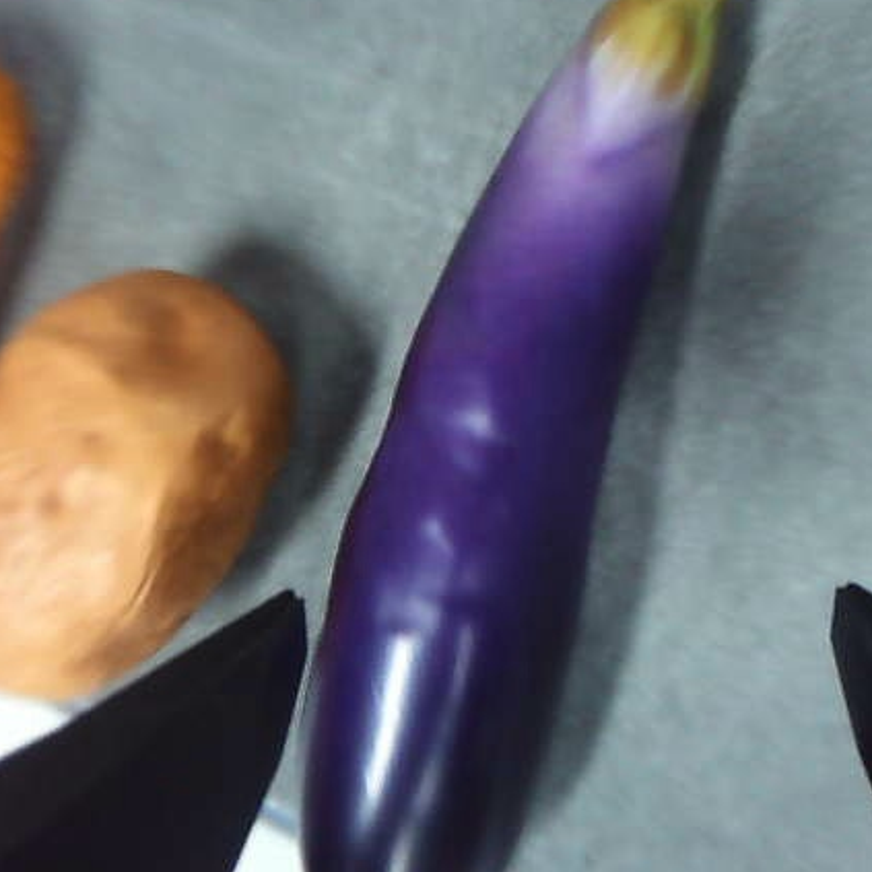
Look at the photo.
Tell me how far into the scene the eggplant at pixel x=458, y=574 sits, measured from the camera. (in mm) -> 145mm
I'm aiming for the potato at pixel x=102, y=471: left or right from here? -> left
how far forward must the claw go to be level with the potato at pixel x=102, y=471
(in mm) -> 46mm
